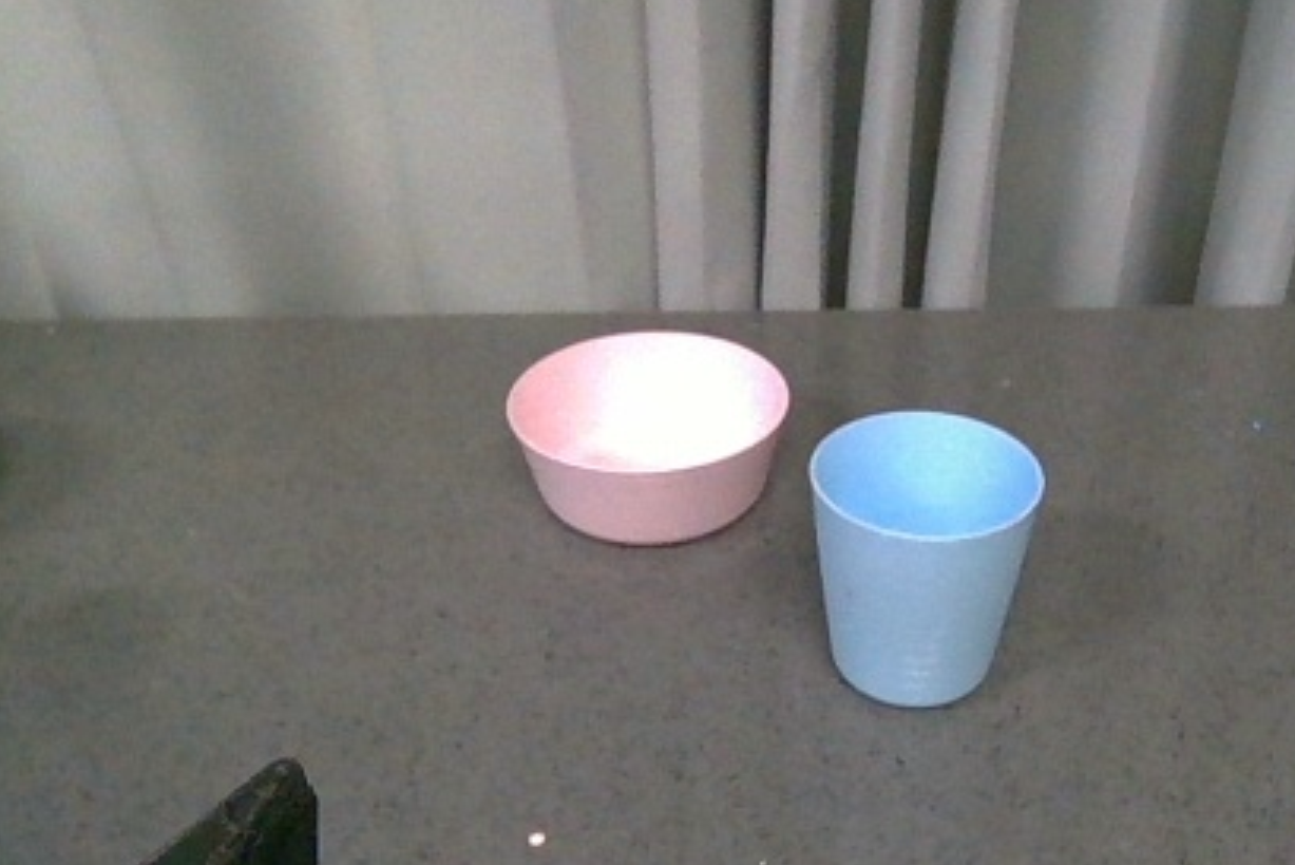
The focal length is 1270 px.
Side to side, the width of the cup at (929, 499) is about 6.5 centimetres.
End to end, the cup at (929, 499) spans about 10.3 centimetres.
The cup at (929, 499) appears at a camera distance of 45.6 centimetres.
